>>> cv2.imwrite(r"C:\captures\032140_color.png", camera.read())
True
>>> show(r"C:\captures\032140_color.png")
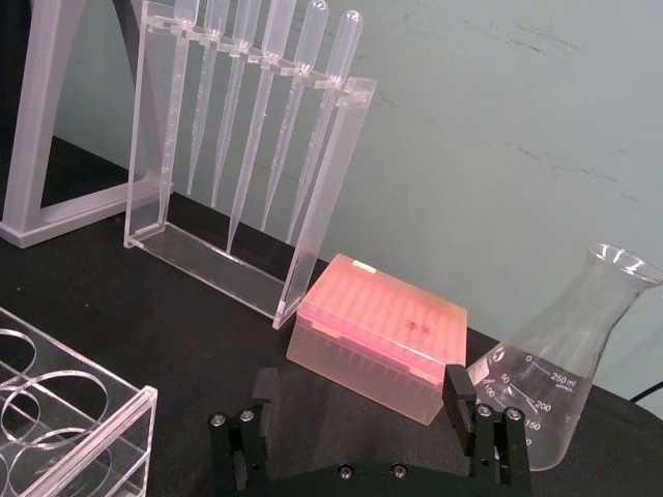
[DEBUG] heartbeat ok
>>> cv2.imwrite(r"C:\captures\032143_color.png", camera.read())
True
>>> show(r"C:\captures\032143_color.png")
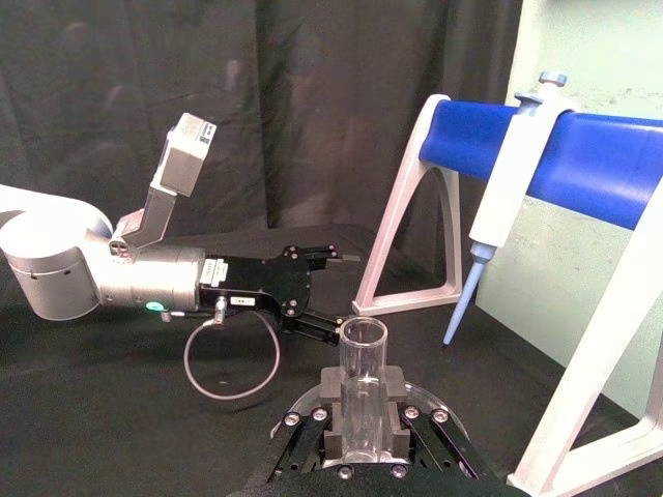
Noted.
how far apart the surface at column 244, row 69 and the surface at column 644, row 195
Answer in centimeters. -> Close to 60.9 centimeters.
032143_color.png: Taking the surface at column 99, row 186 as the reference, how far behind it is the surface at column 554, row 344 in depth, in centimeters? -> 11.8 centimeters behind.
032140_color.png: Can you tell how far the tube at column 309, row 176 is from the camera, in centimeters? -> Looks like 29.1 centimeters.
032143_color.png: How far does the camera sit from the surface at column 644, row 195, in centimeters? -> I'd estimate 25.2 centimeters.
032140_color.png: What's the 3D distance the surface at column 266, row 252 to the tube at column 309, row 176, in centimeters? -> My estimate is 13.1 centimeters.
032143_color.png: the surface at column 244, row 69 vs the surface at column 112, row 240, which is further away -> The more distant is the surface at column 244, row 69.
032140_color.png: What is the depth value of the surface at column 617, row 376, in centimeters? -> I'd estimate 66.0 centimeters.
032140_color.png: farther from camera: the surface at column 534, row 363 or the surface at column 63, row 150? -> The surface at column 63, row 150, it's more distant.
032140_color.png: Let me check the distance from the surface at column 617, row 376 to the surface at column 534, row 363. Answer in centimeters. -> It's about 54.9 centimeters.
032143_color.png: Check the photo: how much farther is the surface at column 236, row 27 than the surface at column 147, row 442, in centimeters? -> Around 31.4 centimeters deeper.
